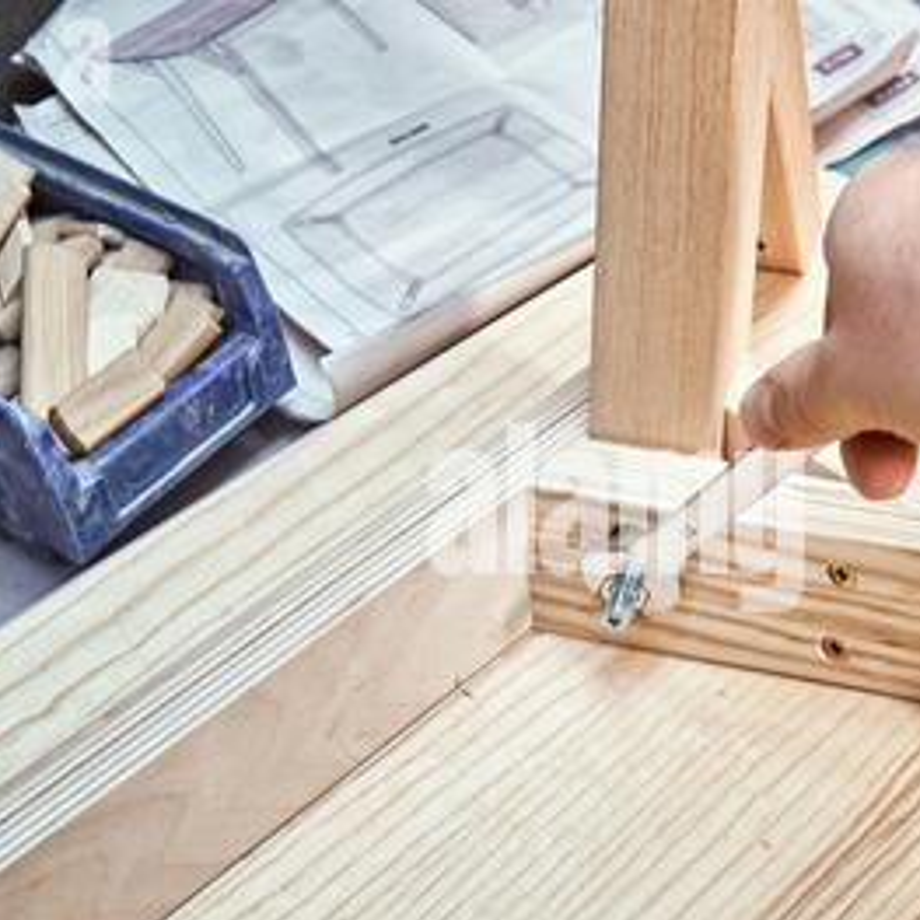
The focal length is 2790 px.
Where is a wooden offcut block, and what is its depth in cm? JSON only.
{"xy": [54, 327], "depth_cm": 81.3}
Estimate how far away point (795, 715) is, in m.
0.757
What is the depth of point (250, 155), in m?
0.922
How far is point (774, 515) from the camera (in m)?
0.738
